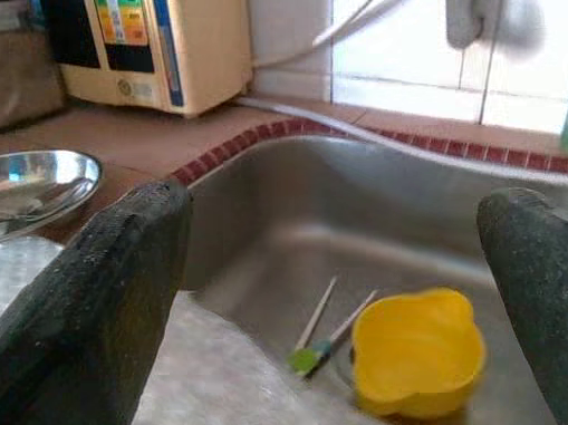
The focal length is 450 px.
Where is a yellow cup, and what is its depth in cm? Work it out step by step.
Location: (417, 351)
Endpoints: (353, 356), (486, 352)
Apparent size = √((486 - 353)² + (356 - 352)²) = 133 px
Real size ≈ 11.1 cm
Depth = focal length · real size / apparent size = 450 · 11.1 / 133 = 37.6 cm
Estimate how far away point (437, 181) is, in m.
0.48
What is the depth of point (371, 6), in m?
0.54
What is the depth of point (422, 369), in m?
0.40
